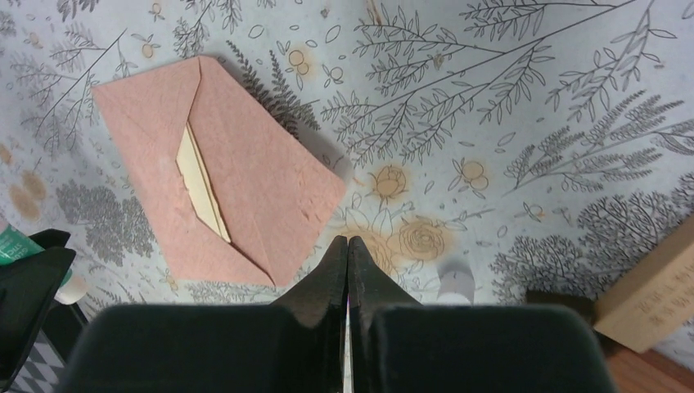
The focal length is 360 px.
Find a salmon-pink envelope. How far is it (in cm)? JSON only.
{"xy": [278, 191], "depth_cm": 21.6}
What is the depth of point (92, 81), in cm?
25.0
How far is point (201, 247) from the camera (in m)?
0.279
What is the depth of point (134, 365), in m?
0.030
